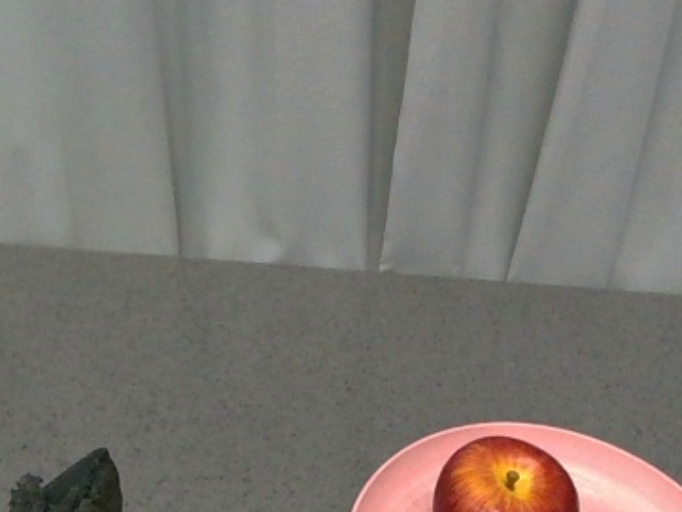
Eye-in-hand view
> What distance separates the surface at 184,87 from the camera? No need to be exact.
~27 inches
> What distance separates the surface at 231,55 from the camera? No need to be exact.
~27 inches
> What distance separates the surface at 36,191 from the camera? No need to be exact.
~29 inches
